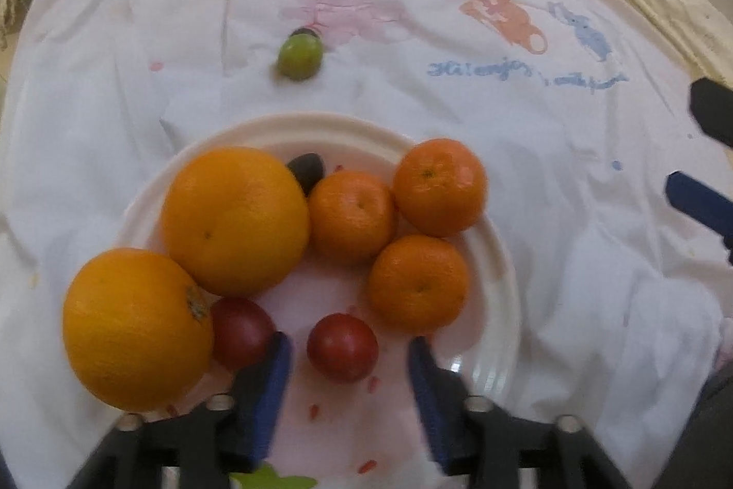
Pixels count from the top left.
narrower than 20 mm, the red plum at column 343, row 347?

No.

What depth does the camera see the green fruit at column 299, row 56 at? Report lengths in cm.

About 17.0 cm.

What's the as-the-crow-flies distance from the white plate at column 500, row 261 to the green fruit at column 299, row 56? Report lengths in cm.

About 17.0 cm.

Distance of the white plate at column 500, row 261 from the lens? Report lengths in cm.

About 14.3 cm.

